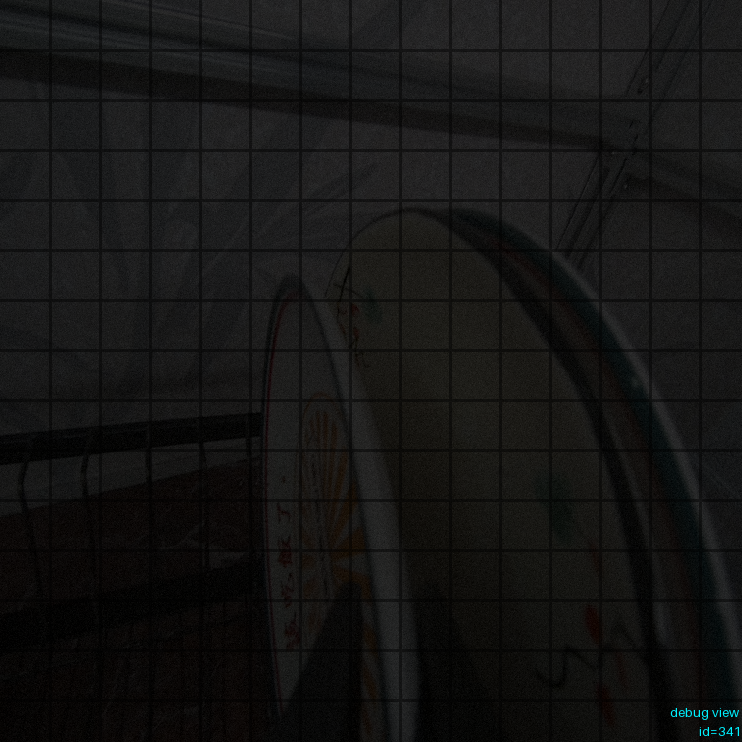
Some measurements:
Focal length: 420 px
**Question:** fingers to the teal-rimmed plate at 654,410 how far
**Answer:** 0.068 m

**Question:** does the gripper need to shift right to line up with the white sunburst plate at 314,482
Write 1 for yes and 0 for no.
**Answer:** 0

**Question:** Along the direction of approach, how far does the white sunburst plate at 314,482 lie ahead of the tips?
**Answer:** 0.072 m

